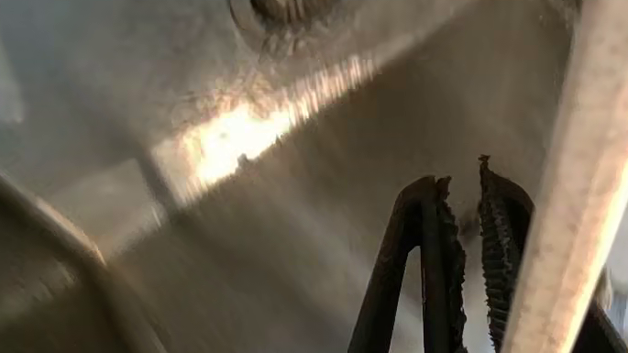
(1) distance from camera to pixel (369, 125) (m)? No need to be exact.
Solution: 0.48 m
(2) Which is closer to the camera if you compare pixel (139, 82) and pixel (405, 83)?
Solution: pixel (139, 82)
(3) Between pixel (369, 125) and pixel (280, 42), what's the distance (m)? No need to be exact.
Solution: 0.09 m
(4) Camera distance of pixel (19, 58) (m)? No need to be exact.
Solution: 0.35 m
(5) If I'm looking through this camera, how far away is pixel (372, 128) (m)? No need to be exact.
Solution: 0.48 m
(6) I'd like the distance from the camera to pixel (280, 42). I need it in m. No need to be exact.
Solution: 0.45 m
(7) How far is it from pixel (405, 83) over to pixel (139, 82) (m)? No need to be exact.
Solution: 0.21 m
